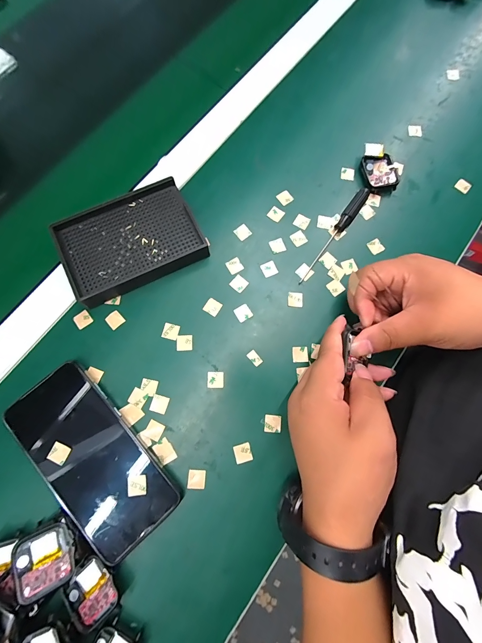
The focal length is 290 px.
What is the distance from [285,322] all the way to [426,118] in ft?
1.050

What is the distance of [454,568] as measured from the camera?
159mm

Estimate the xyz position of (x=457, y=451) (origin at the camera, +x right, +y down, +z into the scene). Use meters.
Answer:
(0.161, 0.097, 0.216)

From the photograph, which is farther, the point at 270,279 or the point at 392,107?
the point at 392,107

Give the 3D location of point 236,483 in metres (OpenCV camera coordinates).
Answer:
(-0.004, 0.148, 0.264)

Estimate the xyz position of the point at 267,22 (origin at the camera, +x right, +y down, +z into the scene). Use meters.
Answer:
(0.041, -0.463, 0.448)

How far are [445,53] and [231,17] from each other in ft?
0.974

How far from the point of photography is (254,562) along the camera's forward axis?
25.1cm

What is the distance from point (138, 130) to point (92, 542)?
468mm

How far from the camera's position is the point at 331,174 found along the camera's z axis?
34.2 cm

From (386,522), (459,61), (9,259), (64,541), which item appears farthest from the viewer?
(459,61)

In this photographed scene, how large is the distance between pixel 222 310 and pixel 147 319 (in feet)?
0.253

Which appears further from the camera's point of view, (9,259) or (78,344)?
(9,259)

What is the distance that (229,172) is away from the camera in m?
0.338

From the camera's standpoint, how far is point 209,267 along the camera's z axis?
0.309 meters

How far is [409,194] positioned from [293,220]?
0.467 feet

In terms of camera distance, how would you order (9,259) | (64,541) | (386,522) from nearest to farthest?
(386,522), (64,541), (9,259)

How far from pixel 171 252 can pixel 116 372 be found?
131 millimetres

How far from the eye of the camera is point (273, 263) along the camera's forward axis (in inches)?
12.28

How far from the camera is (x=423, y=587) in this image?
166mm

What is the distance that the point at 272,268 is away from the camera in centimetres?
31.1

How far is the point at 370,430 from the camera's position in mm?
197

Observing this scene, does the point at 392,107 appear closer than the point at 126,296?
No
